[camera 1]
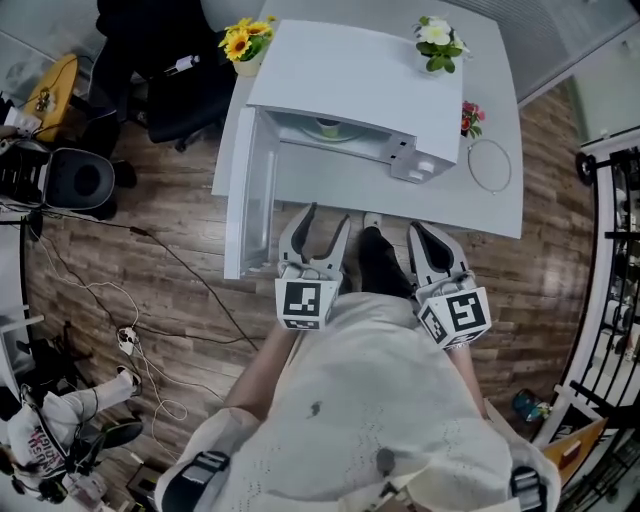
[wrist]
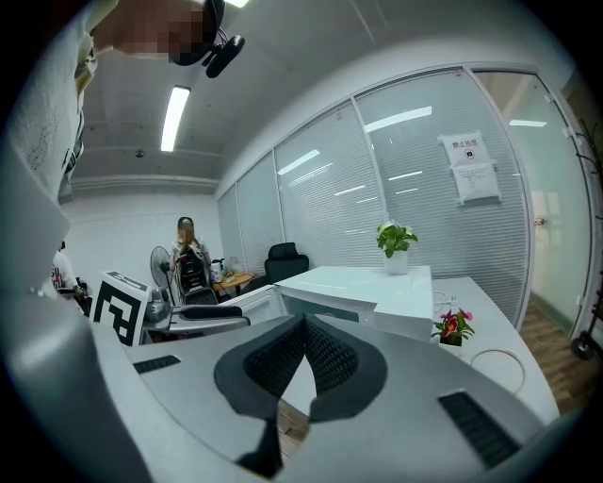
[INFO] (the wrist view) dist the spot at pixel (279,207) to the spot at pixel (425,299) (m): 1.89
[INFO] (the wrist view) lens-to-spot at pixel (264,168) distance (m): 2.09
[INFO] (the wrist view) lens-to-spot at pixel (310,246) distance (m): 1.67
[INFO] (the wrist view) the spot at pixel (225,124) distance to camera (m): 2.44
